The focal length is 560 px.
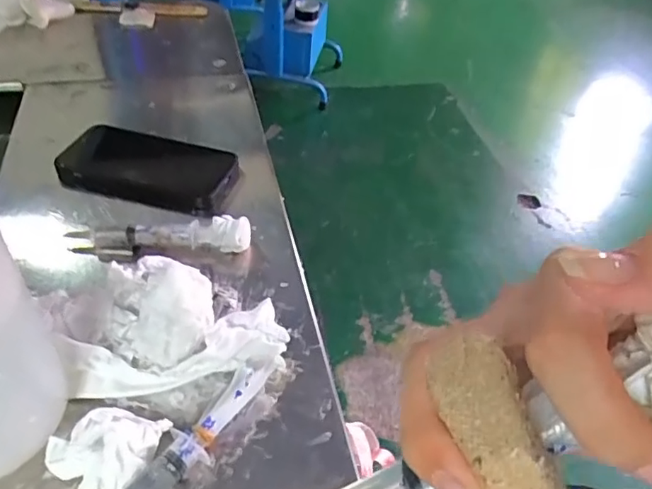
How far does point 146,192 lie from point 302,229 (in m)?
1.00

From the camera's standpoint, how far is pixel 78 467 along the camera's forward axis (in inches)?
11.80

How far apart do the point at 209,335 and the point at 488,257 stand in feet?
4.38

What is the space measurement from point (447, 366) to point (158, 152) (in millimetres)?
431

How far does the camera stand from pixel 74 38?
725mm

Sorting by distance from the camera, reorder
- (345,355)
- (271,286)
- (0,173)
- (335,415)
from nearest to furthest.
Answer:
(335,415)
(271,286)
(0,173)
(345,355)

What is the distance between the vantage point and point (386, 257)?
1507 mm

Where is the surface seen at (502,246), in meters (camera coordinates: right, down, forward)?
(0.513, 0.006, 1.632)

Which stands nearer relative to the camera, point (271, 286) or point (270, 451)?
point (270, 451)

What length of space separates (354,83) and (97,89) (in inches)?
82.10

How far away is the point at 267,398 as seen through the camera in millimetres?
347

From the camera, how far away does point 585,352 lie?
131 mm

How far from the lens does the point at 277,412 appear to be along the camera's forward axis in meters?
0.35

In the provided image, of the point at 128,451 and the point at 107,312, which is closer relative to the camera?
the point at 128,451

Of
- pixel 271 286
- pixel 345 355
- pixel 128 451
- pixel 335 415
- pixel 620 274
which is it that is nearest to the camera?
pixel 620 274

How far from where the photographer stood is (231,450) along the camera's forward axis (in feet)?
1.07

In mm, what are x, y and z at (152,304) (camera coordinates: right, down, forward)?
(-105, 36, 346)

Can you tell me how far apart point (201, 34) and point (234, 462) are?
0.56 metres

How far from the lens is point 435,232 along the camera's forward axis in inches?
61.89

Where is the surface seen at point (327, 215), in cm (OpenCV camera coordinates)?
(0.4, -7.6, 147.1)

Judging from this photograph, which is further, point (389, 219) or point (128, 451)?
point (389, 219)

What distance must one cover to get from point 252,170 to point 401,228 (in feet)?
3.39

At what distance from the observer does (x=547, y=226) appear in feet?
5.48
